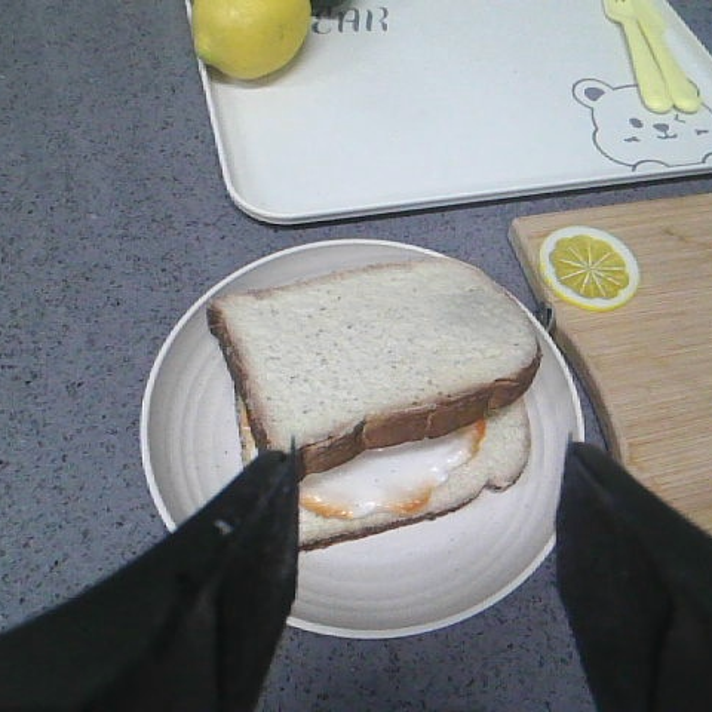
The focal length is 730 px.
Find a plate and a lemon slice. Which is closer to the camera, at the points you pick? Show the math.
Plate: pixel (422, 577), depth ~ 31.3 cm
Lemon slice: pixel (588, 266), depth ~ 41.0 cm
Compare the depths: 31.3 < 41.0
Answer: plate
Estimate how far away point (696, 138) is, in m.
0.52
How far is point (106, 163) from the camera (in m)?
0.42
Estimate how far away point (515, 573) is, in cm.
30.2
